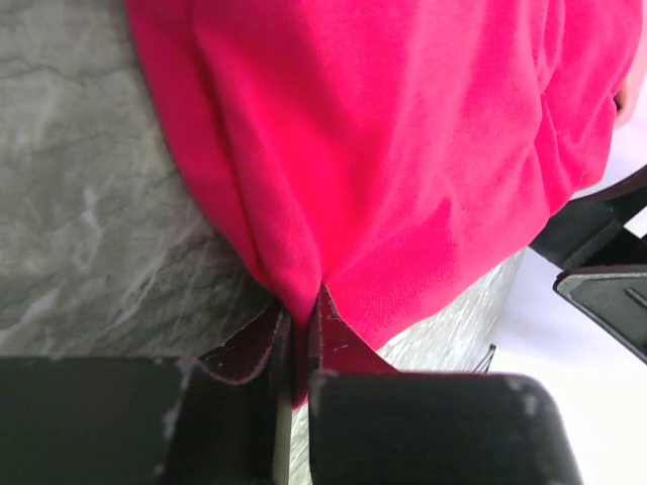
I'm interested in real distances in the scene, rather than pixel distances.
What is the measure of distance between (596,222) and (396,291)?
8.12 inches

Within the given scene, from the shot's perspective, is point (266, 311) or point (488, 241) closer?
point (266, 311)

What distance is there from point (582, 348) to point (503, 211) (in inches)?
19.97

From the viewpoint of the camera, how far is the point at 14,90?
0.070 m

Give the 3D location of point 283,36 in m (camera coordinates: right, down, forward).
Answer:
(-0.009, -0.047, 0.089)

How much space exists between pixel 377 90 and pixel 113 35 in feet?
0.209

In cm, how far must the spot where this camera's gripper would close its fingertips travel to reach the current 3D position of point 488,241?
8.8

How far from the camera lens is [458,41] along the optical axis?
124 millimetres

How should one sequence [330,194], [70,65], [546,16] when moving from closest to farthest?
[70,65] → [330,194] → [546,16]

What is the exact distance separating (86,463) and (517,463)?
0.032m

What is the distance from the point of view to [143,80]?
0.086 meters

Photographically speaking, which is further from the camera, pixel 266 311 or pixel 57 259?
pixel 266 311

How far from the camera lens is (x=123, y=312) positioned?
10.2cm

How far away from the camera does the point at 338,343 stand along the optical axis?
8.9cm

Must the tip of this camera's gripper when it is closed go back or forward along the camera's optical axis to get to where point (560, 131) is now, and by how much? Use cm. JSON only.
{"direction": "forward", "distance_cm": 4.1}

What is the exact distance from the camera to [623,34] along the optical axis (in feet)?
0.581

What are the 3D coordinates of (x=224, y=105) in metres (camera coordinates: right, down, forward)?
(-0.023, -0.033, 0.094)

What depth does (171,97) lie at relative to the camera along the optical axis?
0.291 feet

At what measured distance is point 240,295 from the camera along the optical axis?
0.440 feet

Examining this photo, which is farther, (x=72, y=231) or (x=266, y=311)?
(x=266, y=311)

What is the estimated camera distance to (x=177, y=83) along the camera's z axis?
8.8 cm

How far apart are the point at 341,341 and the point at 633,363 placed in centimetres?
61.3

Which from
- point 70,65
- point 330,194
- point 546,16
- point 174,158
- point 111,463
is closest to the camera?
point 111,463

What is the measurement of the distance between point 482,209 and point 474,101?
0.047 metres

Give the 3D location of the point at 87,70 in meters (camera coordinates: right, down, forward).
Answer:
(-0.046, -0.034, 0.077)

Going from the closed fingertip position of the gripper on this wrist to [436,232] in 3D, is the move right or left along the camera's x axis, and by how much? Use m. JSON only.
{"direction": "right", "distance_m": 0.050}

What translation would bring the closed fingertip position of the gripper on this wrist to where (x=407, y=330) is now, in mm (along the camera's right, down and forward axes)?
(67, 43, 131)
